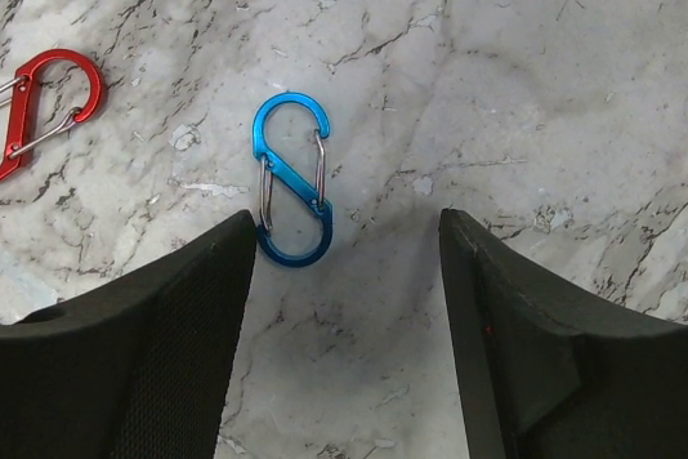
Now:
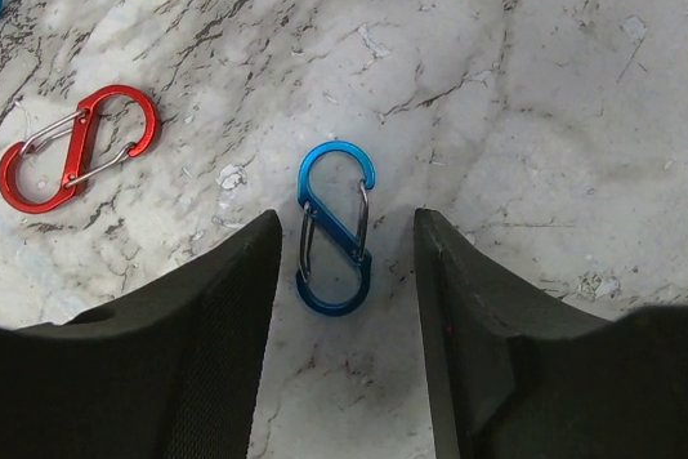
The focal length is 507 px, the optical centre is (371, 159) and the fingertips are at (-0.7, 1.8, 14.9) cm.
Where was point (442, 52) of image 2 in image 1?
out of view
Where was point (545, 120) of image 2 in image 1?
[491, 61]
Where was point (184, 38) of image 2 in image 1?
out of view
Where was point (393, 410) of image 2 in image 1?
[364, 356]
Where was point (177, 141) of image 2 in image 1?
[124, 104]
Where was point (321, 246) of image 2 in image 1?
[281, 200]
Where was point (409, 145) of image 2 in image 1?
[360, 93]
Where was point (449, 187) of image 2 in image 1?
[403, 132]
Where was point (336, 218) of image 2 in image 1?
[294, 170]
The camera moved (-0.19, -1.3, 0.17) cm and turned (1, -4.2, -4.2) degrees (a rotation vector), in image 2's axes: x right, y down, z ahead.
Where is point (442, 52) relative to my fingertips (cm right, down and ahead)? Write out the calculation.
Same point in image 1: out of view, so can't triangulate
Depth by eye ≈ 15.2 cm
Right of the camera = (x - centre x) · depth / focal length = (442 - 371) · 15.2 / 507 = 2.1 cm
Down from the camera = (y - centre y) · depth / focal length = (52 - 159) · 15.2 / 507 = -3.2 cm
Offset = (right, down, depth) - fingertips = (2.1, -3.2, 15.2) - (-0.7, 1.8, 14.9) = (2.8, -5.0, 0.3) cm
Would closing now pinch that exact spot? no
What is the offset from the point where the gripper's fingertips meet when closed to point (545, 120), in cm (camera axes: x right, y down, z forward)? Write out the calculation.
Same point in image 1: (491, 61)
Lens distortion: small
Corrected for the turn = (491, 61) rotated by (-1, 4.2, 4.2) degrees = (537, 79)
Shift in y = 79 - 120 = -41 px
Pixels from centre = 79 - 159 = -80 px
Depth = (focal length · move down - pixels from centre · move ahead) / shift = (507 · (-1.3) - (-80) · 0.17) / (-41) = (-659.1 - (-13.6)) / (-41) = -645.5 / (-41) = 15.7 cm
Right of the camera = (x - centre x) · depth / focal length = (545 - 371) · 15.7 / 507 = 5.4 cm
Down from the camera = (y - centre y) · depth / focal length = (120 - 159) · 15.7 / 507 = -1.2 cm
Offset = (right, down, depth) - fingertips = (5.4, -1.2, 15.7) - (-0.7, 1.8, 14.9) = (6.1, -3.0, 0.8) cm
Would closing now pinch that exact spot? no
